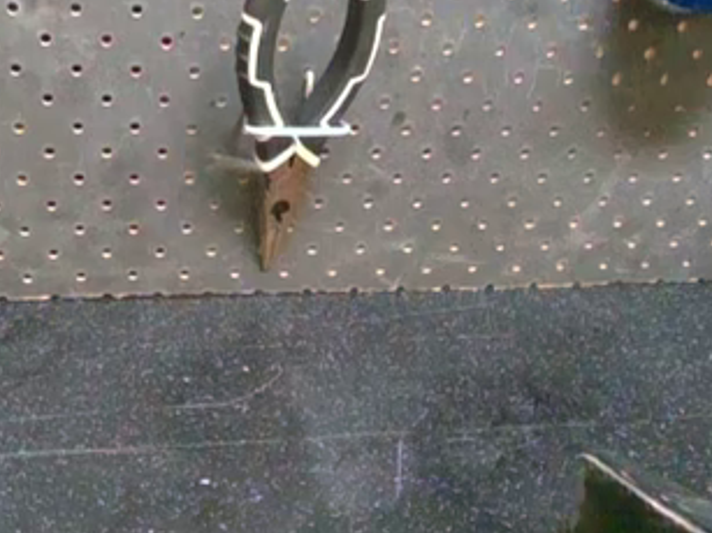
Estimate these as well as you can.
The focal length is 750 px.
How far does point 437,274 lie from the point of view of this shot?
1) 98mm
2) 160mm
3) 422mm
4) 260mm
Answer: 3
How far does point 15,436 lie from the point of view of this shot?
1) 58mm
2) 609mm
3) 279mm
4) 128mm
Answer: 3
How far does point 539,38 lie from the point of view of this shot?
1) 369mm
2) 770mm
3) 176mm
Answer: 1
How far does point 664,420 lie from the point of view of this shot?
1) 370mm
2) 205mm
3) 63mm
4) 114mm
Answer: 1
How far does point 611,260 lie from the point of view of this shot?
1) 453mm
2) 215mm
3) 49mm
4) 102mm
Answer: 1
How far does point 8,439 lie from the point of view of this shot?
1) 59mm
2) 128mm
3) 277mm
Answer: 3
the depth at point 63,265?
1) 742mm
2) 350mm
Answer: 2
